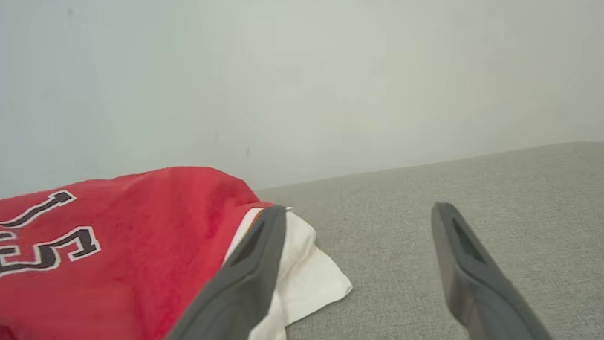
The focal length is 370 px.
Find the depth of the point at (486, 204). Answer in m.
The depth is 0.316 meters.
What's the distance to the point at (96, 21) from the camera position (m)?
The camera is 0.561 meters from the point at (96, 21).
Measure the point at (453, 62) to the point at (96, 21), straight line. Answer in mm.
About 515 millimeters apart.
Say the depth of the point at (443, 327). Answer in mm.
211 millimeters.
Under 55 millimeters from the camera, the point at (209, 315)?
nope
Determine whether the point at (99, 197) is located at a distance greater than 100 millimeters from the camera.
yep
